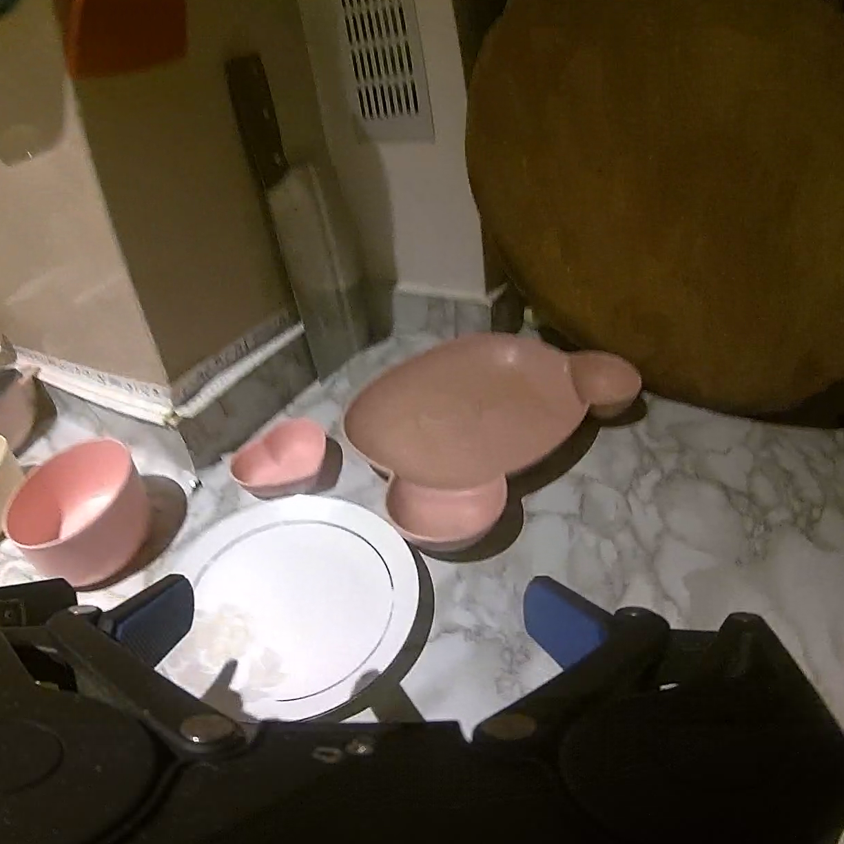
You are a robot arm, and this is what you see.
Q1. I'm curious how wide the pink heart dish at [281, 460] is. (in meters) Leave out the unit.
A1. 0.071

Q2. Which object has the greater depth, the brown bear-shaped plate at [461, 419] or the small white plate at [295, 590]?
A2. brown bear-shaped plate

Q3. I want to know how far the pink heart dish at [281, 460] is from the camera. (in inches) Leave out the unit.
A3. 15.5

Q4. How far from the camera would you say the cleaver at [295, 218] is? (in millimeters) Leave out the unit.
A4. 395

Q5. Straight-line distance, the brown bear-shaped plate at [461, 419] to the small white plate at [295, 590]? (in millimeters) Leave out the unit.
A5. 191

